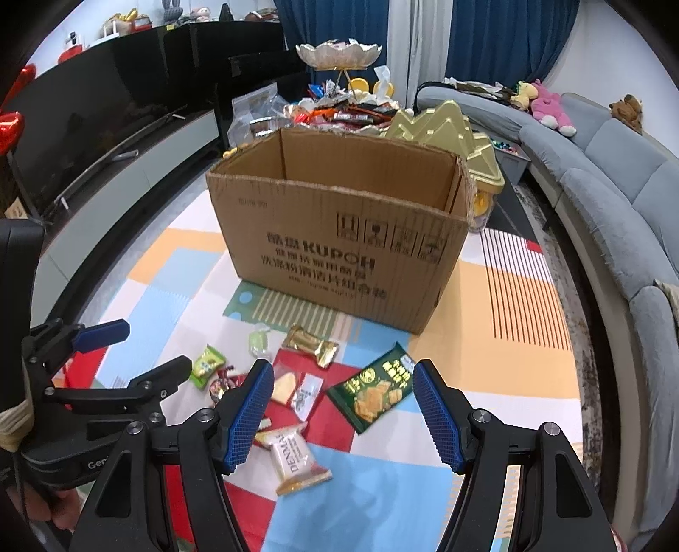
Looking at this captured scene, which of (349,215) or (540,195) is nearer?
(349,215)

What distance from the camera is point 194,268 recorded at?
0.340 meters

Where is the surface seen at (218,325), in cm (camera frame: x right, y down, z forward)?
(-14.7, 3.9, 28.3)

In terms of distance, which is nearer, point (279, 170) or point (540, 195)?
point (279, 170)

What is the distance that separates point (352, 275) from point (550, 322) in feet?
0.961

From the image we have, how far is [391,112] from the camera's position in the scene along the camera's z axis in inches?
17.07

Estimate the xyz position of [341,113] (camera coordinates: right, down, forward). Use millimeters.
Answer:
(-3, -344, 420)

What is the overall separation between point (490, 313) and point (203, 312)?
360 millimetres

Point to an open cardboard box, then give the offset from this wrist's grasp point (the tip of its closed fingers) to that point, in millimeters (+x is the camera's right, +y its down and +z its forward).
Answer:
(339, 237), offset (-4, -79, 74)

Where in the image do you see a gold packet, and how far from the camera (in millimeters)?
(312, 344), 259 millimeters

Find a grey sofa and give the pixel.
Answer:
[615,178]

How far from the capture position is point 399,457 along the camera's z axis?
19.9 cm

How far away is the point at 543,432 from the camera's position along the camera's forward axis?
0.199 ft

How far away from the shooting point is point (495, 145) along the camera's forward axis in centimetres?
131.4

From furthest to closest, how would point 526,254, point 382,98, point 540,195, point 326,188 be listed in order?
1. point 540,195
2. point 382,98
3. point 526,254
4. point 326,188

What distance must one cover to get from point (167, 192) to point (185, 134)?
355 millimetres

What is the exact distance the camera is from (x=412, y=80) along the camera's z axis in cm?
174.1

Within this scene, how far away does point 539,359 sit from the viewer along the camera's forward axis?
250 mm

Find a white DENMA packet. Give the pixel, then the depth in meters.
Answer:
(295,460), 0.175 meters

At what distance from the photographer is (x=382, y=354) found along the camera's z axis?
0.864 feet

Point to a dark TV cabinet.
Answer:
(91, 185)

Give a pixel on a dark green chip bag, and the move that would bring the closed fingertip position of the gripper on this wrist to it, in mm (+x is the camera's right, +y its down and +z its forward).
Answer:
(373, 388), offset (27, 53, 103)

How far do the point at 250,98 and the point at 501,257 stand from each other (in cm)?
59.8
